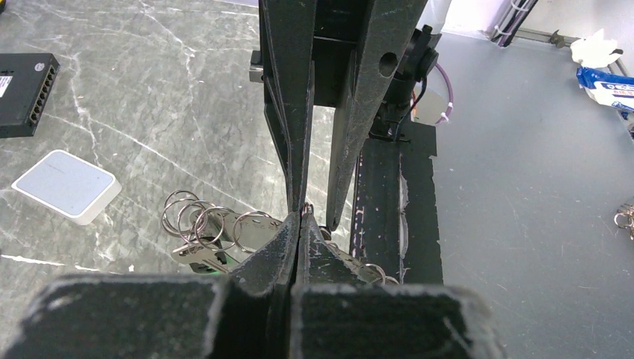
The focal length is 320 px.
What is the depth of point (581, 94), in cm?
64.4
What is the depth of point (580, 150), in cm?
55.7
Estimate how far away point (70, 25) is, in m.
0.603
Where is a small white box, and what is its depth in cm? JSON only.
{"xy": [64, 182], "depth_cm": 40.2}
